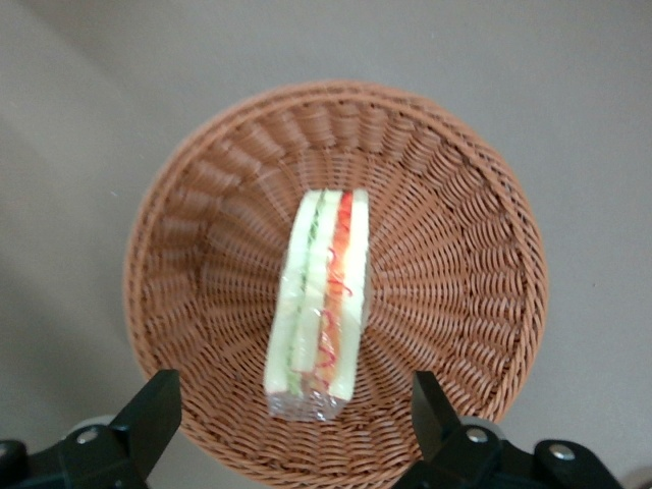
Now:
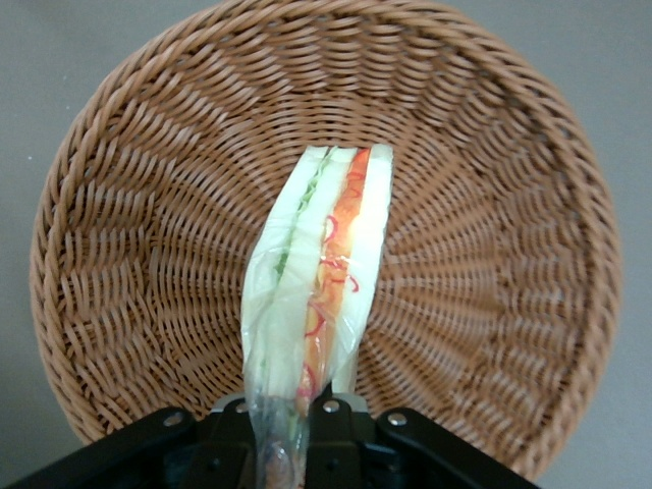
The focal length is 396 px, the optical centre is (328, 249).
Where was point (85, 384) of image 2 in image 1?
[159, 361]
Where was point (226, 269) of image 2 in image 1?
[258, 279]
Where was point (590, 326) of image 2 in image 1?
[524, 327]
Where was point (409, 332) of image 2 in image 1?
[394, 329]
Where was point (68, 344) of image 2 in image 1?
[148, 332]
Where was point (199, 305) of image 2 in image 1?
[237, 305]
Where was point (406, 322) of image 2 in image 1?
[393, 321]
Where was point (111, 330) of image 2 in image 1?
[175, 323]
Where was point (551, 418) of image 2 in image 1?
[496, 393]
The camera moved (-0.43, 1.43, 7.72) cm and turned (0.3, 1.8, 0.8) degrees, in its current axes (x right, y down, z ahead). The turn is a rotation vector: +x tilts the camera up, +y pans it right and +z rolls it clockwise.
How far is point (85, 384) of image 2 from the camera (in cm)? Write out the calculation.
In image 1: (159, 361)
Lens distortion: small
With the camera's turn undone = (159, 361) rotated by (-0.3, -1.8, -0.8) degrees = (145, 367)
Disparity in x = 145 − 85 = 60 px
Pixels from centre = 145 − 328 = -183 px
Depth = (focal length × move right − pixels from centre × move ahead) / disparity = (396 × (-0.43) − (-183) × 7.72) / 60 = (-170.28 − (-1412.76)) / 60 = 1242.48 / 60 = 20.7 cm
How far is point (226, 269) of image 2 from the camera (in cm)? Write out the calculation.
In image 1: (258, 279)
Lens distortion: small
With the camera's turn undone = (258, 279) rotated by (-0.3, -1.8, -0.8) degrees = (246, 282)
Disparity in x = 246 − 226 = 20 px
Pixels from centre = 246 − 328 = -82 px
Depth = (focal length × move right − pixels from centre × move ahead) / disparity = (396 × (-0.43) − (-82) × 7.72) / 20 = (-170.28 − (-633.04)) / 20 = 462.76 / 20 = 23.1 cm
